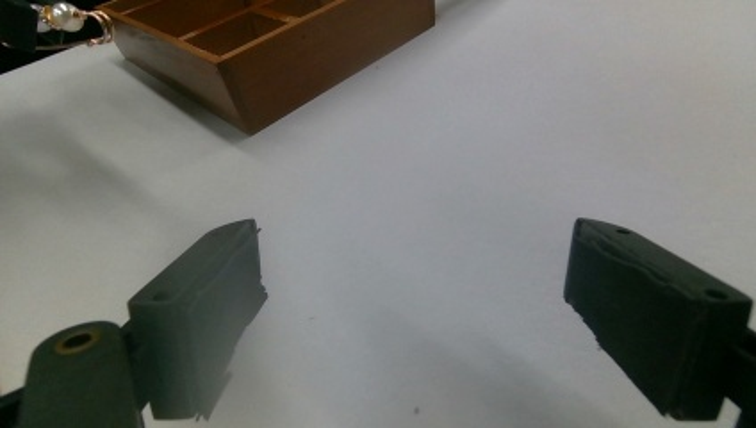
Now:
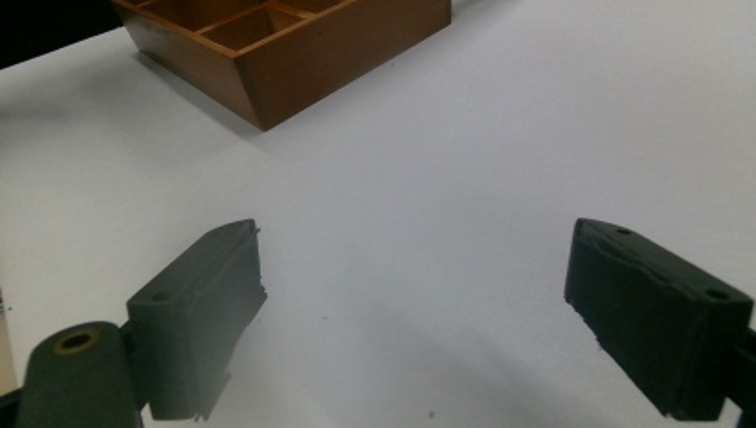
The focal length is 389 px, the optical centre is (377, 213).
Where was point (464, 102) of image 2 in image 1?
[448, 101]
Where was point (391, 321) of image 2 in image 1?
[377, 319]
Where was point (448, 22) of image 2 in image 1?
[432, 23]
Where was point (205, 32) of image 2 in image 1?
[189, 38]
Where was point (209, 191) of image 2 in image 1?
[196, 196]
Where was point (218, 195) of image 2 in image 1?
[205, 200]
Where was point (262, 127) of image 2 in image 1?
[249, 131]
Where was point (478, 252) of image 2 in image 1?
[462, 248]
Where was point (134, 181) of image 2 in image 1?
[121, 188]
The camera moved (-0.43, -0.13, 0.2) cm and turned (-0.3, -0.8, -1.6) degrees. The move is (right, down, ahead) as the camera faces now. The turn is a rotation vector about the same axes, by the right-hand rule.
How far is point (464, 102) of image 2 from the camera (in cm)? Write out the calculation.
In image 1: (448, 101)
Lens distortion: small
Corrected for the turn = (448, 101) rotated by (0.3, 0.8, 1.6) degrees = (457, 101)
Disparity in x = 457 - 464 = -7 px, too small to triangulate
Estimated depth ~ 24.1 cm
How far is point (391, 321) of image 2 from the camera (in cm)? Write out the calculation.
In image 1: (377, 319)
Lens distortion: small
Corrected for the turn = (377, 319) rotated by (0.3, 0.8, 1.6) degrees = (379, 317)
Disparity in x = 379 - 391 = -12 px
Pixels from centre = 379 - 377 = 2 px
Depth = (focal length * move right - pixels from centre * move ahead) / disparity = (389 * (-0.43) - 2 * 0.2) / (-12) = (-167.27 - 0.4) / (-12) = -167.67 / (-12) = 14.0 cm
